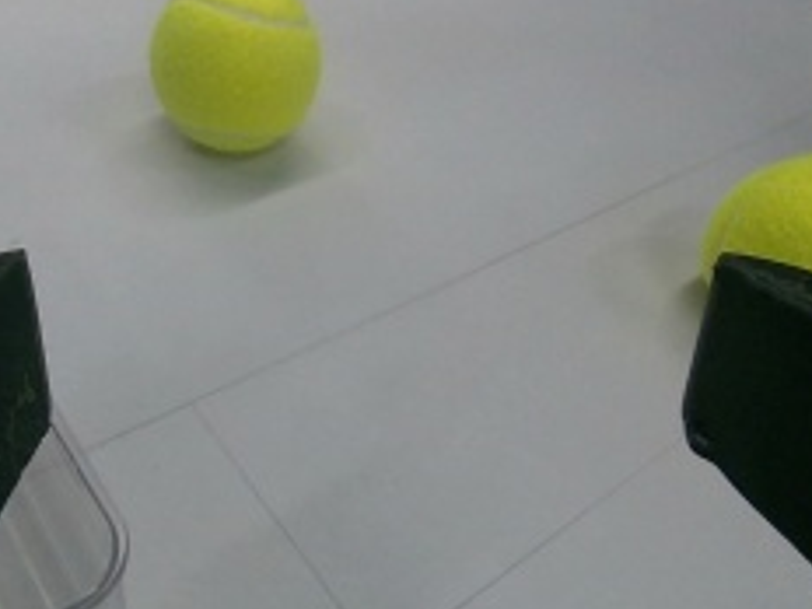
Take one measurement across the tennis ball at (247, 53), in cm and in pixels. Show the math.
True span: about 6.2 cm
Edge pixels: (159, 97), (310, 22)
Span in the image = sqrt((310 - 159)^2 + (97 - 22)^2) = 169 px
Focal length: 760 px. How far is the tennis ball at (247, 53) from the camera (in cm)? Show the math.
Distance from the camera = focal length * true span / span in the image = 760 * 6.2 / 169 = 27.9 cm
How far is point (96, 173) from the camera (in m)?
0.290
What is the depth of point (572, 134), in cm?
35.6
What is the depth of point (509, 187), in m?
0.322
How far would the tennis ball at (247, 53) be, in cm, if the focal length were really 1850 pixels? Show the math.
Distance from the camera = focal length * true span / span in the image = 1850 * 6.2 / 169 = 67.9 cm
